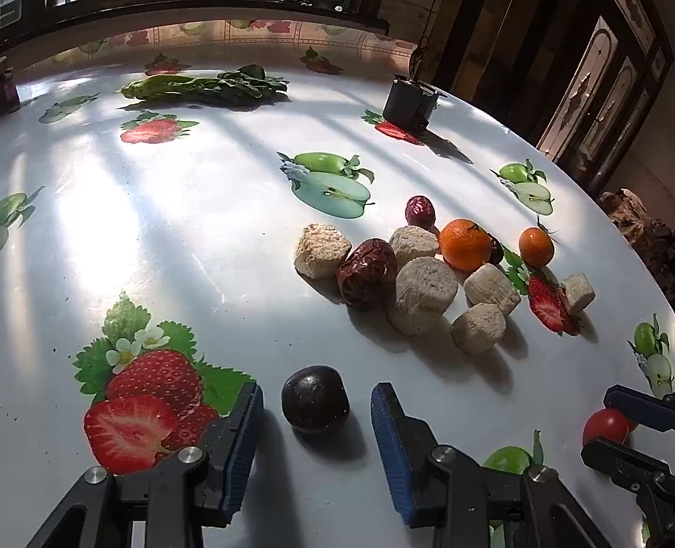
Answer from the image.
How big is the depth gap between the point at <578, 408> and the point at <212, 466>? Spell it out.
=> nine centimetres
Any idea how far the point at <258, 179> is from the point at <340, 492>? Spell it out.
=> twenty centimetres
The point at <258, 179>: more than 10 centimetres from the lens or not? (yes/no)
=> yes
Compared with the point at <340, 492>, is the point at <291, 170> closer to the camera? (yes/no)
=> no
